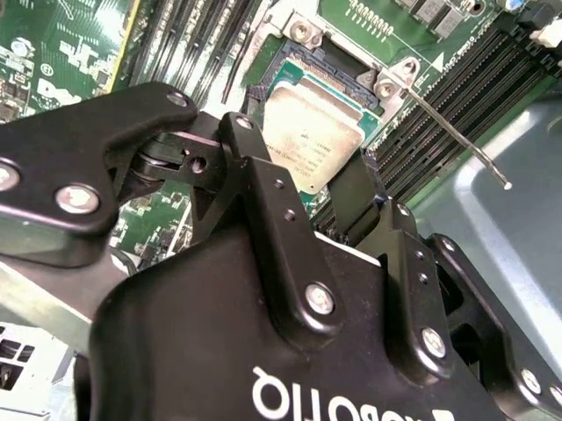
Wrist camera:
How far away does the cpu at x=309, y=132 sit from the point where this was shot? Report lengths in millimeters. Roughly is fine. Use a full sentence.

As far as I can tell, the cpu at x=309, y=132 is 145 mm from the camera.

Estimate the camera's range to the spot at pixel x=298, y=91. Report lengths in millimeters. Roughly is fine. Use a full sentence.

Measured from the camera, the spot at pixel x=298, y=91 is 137 mm away.

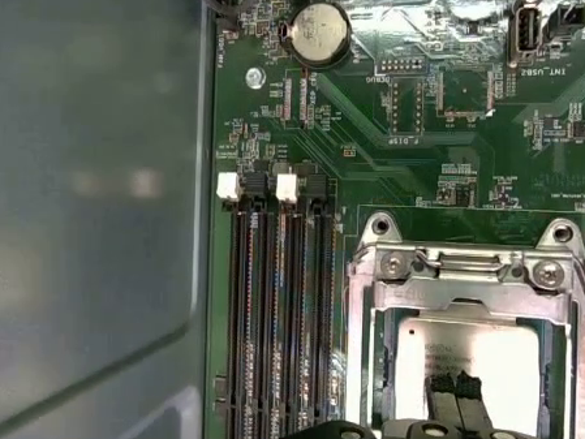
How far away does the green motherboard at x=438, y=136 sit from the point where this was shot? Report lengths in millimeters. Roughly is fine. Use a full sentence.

As far as I can tell, the green motherboard at x=438, y=136 is 167 mm from the camera.

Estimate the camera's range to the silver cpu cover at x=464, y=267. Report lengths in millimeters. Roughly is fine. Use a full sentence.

Measured from the camera, the silver cpu cover at x=464, y=267 is 161 mm away.

